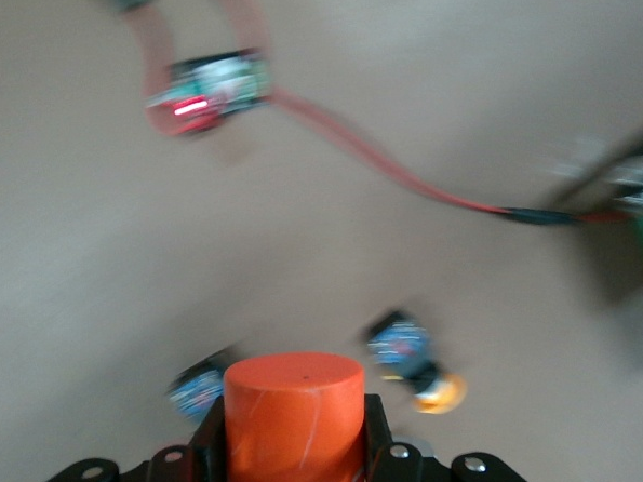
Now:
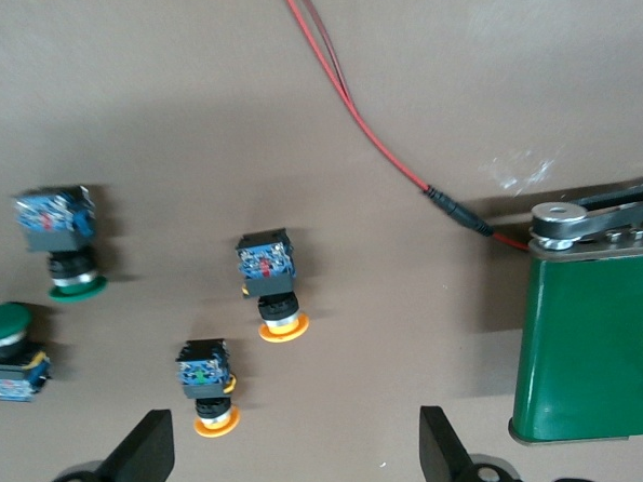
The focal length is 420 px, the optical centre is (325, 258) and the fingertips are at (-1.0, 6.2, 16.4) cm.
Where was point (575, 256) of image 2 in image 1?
out of view
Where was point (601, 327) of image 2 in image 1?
out of view
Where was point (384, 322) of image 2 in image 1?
[525, 344]
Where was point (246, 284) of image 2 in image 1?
[393, 370]
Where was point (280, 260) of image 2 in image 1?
[411, 334]
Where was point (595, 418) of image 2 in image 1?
out of view
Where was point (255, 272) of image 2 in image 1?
[396, 355]
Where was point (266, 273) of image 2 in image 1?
[406, 352]
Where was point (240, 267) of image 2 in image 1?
[377, 357]
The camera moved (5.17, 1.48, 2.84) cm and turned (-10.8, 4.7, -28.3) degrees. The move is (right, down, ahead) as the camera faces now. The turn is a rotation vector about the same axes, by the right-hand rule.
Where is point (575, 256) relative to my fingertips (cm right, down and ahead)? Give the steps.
In image 1: out of view, so can't triangulate
Depth by eye ~ 24.0 cm
Right of the camera = (x - centre x) * depth / focal length = (575 - 325) * 24.0 / 420 = 14.3 cm
Down from the camera = (y - centre y) * depth / focal length = (256 - 258) * 24.0 / 420 = -0.1 cm
From the fingertips = (right, down, depth) - fingertips = (14.3, -0.1, 24.0) - (-1.0, 6.2, 16.4) = (15.3, -6.3, 7.6) cm
Would the fingertips close on that exact spot? no
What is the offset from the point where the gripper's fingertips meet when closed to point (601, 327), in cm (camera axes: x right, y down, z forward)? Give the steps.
In image 1: out of view, so can't triangulate
Depth by eye ~ 26.3 cm
Right of the camera ~ 17.5 cm
Down from the camera ~ 4.4 cm
From the fingertips = (right, down, depth) - fingertips = (17.5, 4.4, 26.3) - (-1.0, 6.2, 16.4) = (18.5, -1.8, 9.9) cm
Would the fingertips close on that exact spot? no
